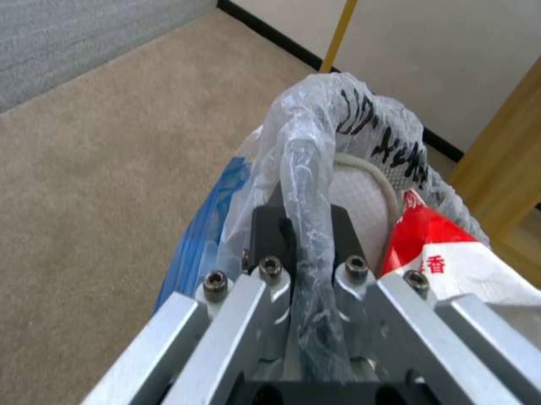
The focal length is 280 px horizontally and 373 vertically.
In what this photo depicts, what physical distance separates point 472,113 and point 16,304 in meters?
1.620

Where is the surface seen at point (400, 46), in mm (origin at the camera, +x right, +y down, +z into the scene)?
(596, -528, 1216)

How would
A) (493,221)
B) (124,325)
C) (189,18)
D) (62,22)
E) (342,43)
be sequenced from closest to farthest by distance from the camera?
(124,325), (62,22), (493,221), (189,18), (342,43)

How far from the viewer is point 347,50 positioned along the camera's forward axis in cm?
127.3

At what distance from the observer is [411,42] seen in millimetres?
1201

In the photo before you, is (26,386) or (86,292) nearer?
(26,386)

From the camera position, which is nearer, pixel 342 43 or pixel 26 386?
pixel 26 386

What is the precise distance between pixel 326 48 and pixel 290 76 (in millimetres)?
263

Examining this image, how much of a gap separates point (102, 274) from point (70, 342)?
0.279 feet

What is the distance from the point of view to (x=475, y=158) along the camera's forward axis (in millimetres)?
1055

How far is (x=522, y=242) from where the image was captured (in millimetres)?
856

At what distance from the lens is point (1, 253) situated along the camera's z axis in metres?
0.387

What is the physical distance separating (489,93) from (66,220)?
5.184ft

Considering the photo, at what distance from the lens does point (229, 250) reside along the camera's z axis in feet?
0.405

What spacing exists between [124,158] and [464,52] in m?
1.371

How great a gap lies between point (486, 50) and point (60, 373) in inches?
62.41

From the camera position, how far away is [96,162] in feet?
1.766

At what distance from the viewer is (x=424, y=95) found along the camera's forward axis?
1267mm

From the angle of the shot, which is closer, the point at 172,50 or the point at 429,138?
the point at 172,50

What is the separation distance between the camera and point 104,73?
2.318ft

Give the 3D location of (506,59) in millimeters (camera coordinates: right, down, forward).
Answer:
(1018, -457, 1144)

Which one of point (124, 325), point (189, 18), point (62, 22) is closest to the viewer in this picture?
point (124, 325)

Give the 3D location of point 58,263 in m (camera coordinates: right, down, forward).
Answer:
(-0.318, 0.070, 0.407)
